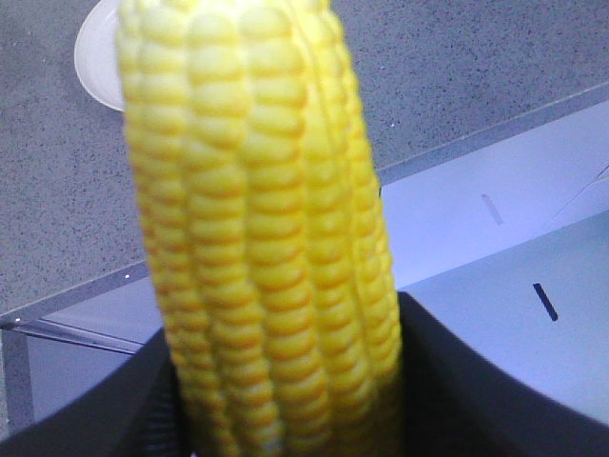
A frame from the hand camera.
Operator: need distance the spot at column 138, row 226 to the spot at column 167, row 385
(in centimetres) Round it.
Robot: 39
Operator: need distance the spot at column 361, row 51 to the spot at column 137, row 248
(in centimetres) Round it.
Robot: 30
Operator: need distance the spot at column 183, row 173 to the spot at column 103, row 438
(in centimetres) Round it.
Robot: 4
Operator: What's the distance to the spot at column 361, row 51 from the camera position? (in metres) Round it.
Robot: 0.50
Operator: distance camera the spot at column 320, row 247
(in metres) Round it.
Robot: 0.08
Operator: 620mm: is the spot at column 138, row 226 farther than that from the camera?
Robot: No
